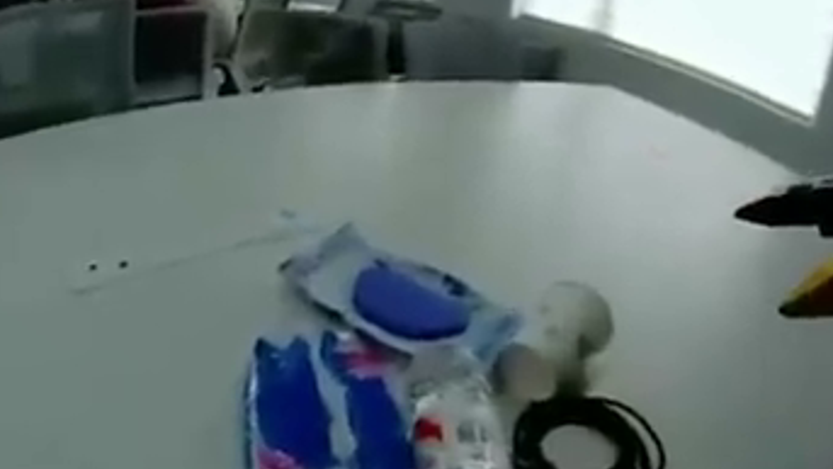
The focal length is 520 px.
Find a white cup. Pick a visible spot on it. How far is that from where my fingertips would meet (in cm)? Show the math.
Where the fingertips would meet: pixel (427, 466), depth ≈ 12.4 cm
White cup: pixel (569, 324), depth ≈ 37.9 cm
Forward = object depth − fingertip depth = 37.9 − 12.4 = 25.5 cm
Right of the fingertips ≈ 10.2 cm
Down from the fingertips ≈ -0.8 cm
Total distance = √(forward² + right² + down²) = √(25.5² + 10.2² + (-0.8)²) = 27.5 cm
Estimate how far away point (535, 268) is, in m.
0.536
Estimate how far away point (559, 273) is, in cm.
53.4
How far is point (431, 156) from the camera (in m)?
0.771
